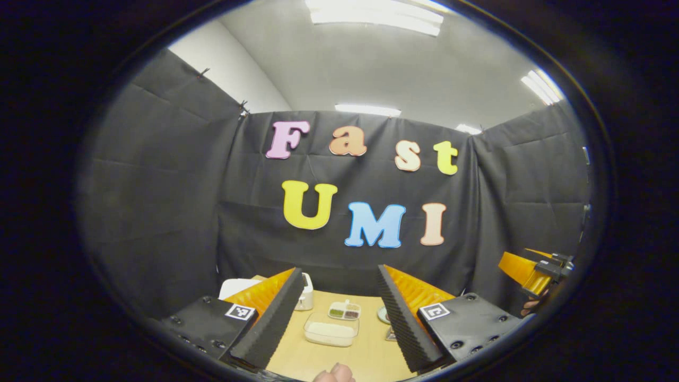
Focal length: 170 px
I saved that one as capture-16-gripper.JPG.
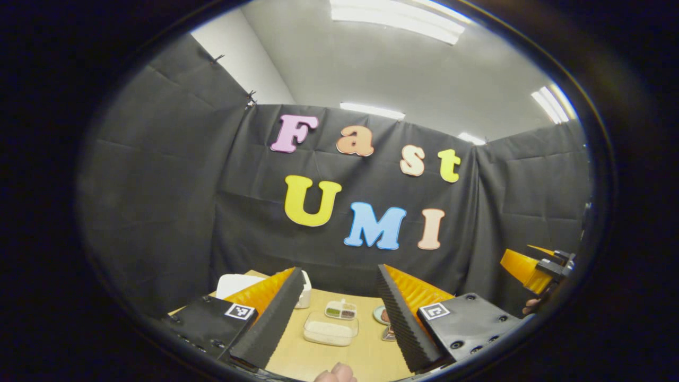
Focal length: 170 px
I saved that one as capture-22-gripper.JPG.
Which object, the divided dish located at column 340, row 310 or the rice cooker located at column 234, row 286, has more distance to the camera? The divided dish.
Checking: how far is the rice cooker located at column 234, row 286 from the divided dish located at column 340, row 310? Approx. 56.1 cm.
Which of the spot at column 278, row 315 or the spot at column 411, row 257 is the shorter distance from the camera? The spot at column 278, row 315.
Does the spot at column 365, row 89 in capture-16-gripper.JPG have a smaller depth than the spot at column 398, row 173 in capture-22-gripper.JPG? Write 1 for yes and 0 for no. 0
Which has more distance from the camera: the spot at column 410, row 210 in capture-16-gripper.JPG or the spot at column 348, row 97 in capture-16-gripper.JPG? The spot at column 348, row 97 in capture-16-gripper.JPG.
